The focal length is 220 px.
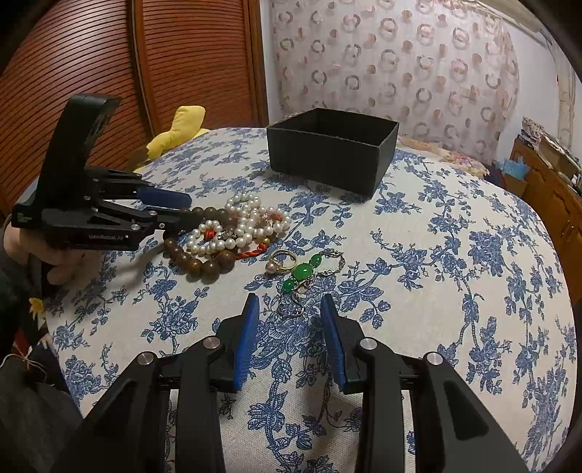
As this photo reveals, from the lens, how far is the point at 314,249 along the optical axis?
0.568 ft

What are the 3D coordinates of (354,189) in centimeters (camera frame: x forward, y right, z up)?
(22.1, 6.7, 5.8)

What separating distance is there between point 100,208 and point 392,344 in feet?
0.73

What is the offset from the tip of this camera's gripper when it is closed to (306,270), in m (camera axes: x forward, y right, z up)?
(0.026, 0.010, 0.019)

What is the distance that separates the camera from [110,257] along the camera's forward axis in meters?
0.18

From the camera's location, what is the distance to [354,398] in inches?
3.78

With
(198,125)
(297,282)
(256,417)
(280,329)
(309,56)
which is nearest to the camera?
(256,417)

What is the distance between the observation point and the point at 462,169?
0.87m

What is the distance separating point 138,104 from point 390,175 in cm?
94.4

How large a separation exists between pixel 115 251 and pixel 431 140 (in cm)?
223.7

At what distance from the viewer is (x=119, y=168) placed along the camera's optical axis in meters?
0.66

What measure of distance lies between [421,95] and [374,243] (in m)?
2.04

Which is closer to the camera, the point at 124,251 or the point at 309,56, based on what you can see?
the point at 124,251

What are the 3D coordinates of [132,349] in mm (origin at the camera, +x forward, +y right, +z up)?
(117, -111, -74)

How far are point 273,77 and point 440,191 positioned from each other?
91.39 inches

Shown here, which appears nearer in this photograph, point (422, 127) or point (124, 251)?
point (124, 251)

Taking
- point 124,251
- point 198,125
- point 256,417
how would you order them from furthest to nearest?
point 198,125 > point 124,251 > point 256,417

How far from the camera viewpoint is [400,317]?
0.13 metres

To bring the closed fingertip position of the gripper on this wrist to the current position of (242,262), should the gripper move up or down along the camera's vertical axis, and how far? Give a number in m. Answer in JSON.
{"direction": "up", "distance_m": 0.024}

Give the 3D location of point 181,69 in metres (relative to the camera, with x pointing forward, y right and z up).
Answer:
(0.664, -0.474, 0.768)

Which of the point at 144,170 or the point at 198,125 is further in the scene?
the point at 198,125

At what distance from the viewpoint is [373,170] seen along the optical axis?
0.633ft

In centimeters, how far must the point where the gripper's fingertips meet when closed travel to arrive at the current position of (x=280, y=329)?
1.6

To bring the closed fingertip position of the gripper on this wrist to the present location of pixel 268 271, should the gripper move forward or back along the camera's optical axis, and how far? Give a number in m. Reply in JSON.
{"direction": "forward", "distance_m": 0.031}

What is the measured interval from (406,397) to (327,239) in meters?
0.13

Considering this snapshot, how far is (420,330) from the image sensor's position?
0.12m

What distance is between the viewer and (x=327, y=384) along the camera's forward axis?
0.10 m
